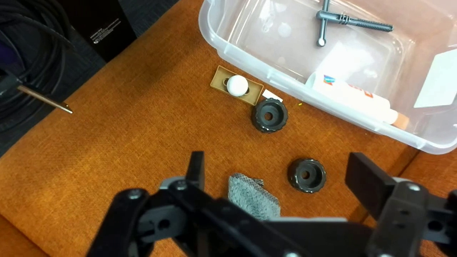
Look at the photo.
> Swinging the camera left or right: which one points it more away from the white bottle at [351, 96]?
Left.
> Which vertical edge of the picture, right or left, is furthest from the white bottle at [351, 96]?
Left.
